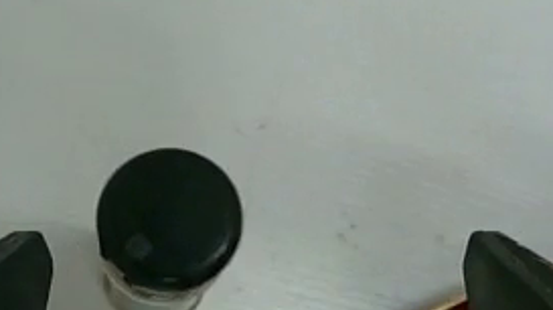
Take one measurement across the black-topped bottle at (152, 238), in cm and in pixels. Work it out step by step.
True size ≈ 3.9 cm
Edge pixels: (98, 238), (240, 238)
Apparent size = 240 − 98 = 142 px
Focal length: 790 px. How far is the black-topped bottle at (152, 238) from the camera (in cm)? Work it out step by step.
Distance = focal length × true size / apparent size = 790 × 3.9 / 142 = 21.7 cm
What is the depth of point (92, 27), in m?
0.346
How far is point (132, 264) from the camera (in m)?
0.215
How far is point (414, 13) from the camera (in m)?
0.381
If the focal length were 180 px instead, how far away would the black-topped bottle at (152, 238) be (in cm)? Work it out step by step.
Distance = focal length × true size / apparent size = 180 × 3.9 / 142 = 4.9 cm
